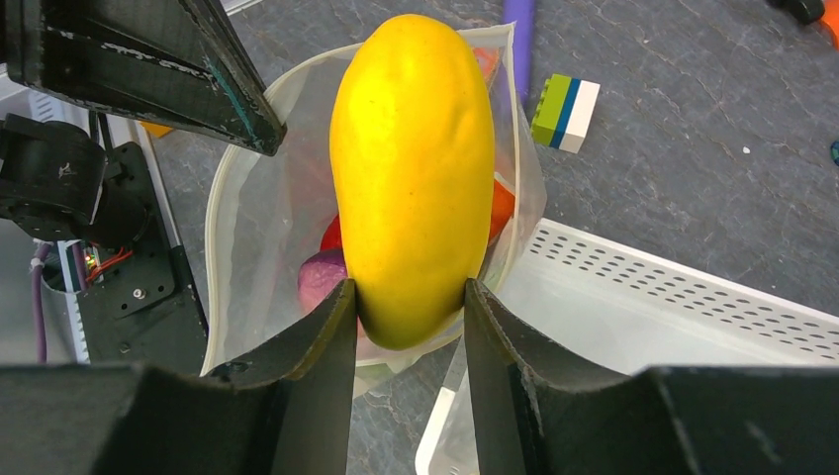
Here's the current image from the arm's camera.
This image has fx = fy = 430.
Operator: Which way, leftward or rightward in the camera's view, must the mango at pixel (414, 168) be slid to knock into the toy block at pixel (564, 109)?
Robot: Rightward.
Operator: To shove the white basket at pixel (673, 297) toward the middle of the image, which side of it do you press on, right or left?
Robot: Right.
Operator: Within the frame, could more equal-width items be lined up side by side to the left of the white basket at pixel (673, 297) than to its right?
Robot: Yes.
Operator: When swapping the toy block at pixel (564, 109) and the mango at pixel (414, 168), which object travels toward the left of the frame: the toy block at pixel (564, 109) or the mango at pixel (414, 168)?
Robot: The toy block.
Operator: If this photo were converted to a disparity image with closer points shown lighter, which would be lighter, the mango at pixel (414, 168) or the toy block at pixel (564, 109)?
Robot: The mango.
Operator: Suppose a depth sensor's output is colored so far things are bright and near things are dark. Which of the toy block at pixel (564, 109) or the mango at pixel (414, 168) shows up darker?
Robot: The mango.
